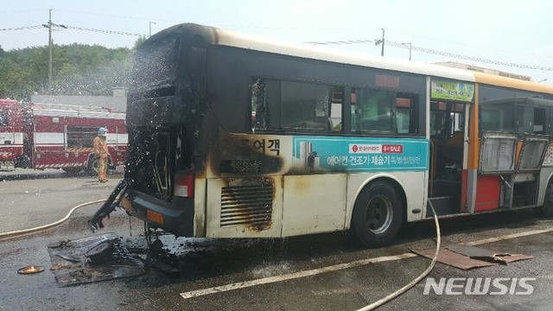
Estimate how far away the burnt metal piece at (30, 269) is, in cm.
532.4
